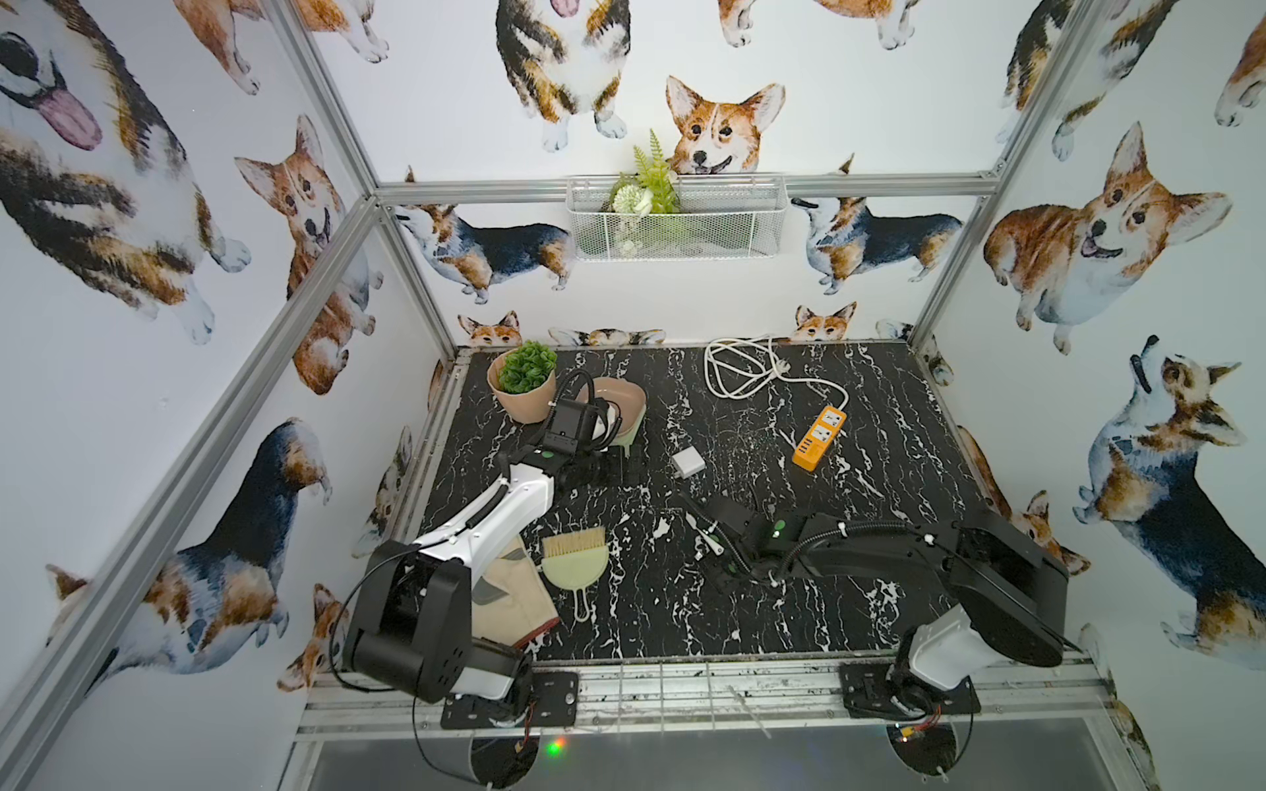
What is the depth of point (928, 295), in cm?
117.4
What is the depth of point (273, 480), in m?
0.697
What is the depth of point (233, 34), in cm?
65.1
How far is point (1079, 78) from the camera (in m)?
0.788
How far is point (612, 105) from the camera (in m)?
0.853
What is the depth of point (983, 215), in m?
0.988
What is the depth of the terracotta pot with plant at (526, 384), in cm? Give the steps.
Endpoints: (496, 399), (556, 369)
True span ≈ 13.4 cm
Span in the image = √((556 − 496)² + (399 − 369)²) = 67 px
Focal length ≈ 490 px
Depth = focal length × true span ÷ span in the image = 490 × 13.4 ÷ 67 = 98.0 cm
